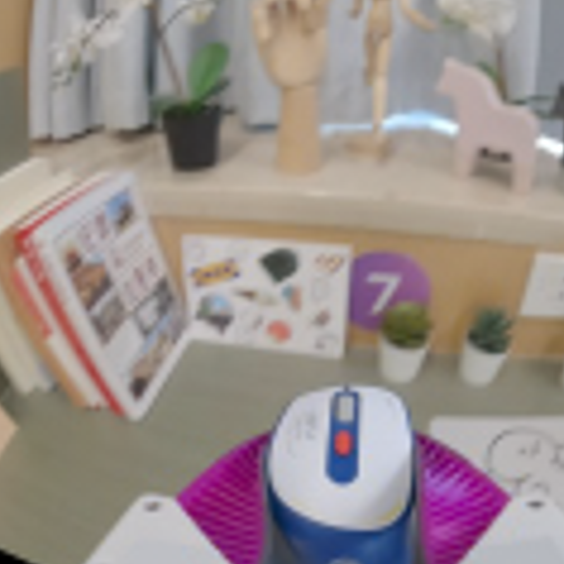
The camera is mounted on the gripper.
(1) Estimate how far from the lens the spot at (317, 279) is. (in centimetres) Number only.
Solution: 49.8
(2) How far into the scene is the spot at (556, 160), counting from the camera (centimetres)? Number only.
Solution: 60.0
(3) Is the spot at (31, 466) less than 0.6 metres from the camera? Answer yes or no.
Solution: yes
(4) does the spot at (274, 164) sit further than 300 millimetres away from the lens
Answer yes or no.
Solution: yes
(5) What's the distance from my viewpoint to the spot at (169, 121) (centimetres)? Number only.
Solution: 49.4
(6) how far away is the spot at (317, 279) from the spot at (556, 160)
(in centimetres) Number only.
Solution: 49.7
